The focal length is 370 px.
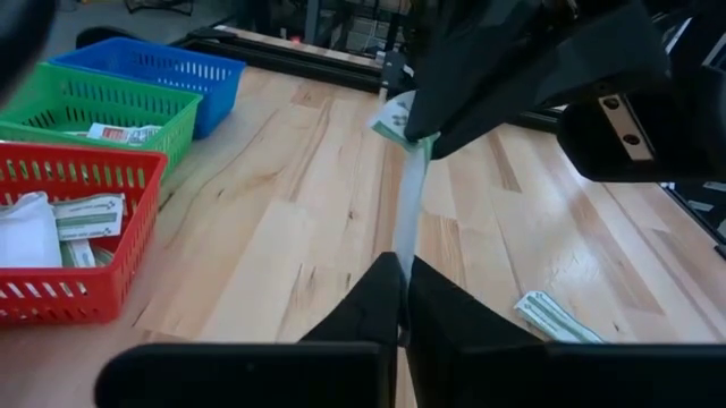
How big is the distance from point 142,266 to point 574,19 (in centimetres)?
27.4

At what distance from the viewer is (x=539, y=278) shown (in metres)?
0.313

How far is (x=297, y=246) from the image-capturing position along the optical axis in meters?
0.290

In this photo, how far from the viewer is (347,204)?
345 millimetres

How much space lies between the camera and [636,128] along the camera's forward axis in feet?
0.487

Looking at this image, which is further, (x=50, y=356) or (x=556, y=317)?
(x=556, y=317)

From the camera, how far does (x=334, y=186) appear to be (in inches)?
14.30

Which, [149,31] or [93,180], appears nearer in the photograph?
[93,180]

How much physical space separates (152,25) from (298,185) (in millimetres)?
3616

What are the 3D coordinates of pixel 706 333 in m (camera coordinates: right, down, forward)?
(0.279, 0.104, 0.298)

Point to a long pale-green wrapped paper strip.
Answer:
(407, 210)

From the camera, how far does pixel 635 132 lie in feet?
0.491

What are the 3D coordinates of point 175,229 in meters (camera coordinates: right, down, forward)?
(-0.146, 0.017, 0.280)

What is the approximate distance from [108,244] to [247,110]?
261 millimetres

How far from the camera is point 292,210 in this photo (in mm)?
323

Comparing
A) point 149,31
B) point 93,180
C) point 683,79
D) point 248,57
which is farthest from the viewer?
point 149,31

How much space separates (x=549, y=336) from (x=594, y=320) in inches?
2.06

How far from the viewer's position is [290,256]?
0.919 ft
